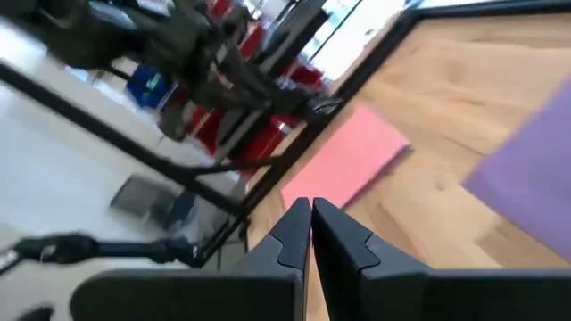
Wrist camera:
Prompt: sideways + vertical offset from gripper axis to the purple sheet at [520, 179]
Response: 25.6 cm to the right; 7.9 cm down

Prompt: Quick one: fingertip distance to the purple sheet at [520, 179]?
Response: roughly 33.7 cm

